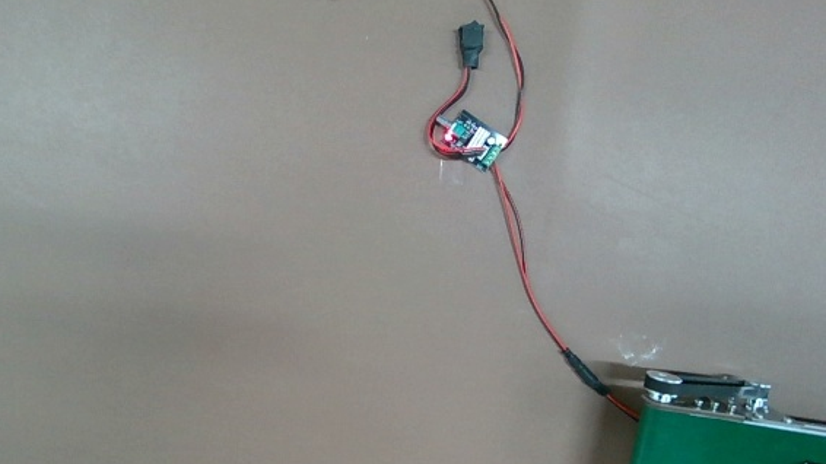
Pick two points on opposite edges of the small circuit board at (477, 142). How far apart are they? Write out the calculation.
Real size: about 5.1 cm
Endpoints: (449, 124), (497, 155)
Size in pixels = sqrt((497 - 449)^2 + (155 - 124)^2) = 57 px
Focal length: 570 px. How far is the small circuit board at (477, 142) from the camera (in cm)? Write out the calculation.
Depth = focal length * real size / size in pixels = 570 * 5.1 / 57 = 51.0 cm
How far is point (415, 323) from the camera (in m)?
0.54
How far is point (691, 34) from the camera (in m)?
0.50
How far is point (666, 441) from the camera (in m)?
0.48
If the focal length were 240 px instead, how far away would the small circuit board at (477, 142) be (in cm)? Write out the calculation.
Depth = focal length * real size / size in pixels = 240 * 5.1 / 57 = 21.5 cm
